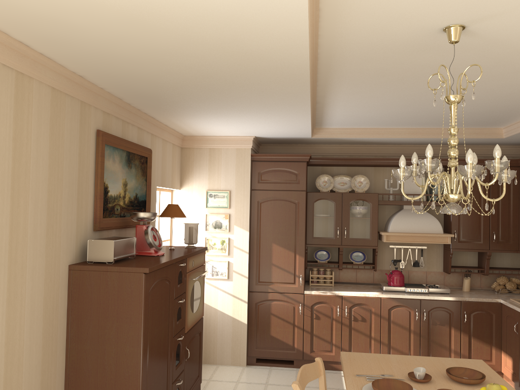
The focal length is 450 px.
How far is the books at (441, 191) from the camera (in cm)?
517.8
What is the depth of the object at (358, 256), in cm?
525.6
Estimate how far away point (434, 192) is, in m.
5.150
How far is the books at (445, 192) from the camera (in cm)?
517.4
